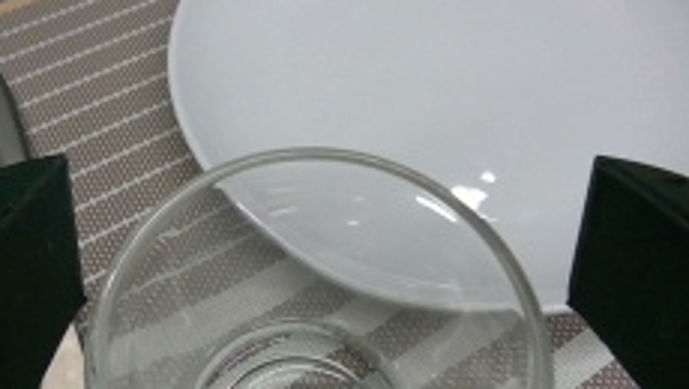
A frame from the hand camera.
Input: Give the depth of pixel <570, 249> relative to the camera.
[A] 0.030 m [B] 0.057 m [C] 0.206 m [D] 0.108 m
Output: C
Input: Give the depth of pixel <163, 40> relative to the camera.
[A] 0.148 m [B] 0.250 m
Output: B
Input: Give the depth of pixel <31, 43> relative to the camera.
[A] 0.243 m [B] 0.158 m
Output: A
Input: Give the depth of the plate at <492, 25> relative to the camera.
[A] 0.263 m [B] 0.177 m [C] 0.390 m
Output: A
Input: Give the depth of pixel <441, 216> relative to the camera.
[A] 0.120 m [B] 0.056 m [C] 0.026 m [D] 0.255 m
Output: A
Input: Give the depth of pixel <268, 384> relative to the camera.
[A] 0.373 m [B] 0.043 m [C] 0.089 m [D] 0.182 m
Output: D
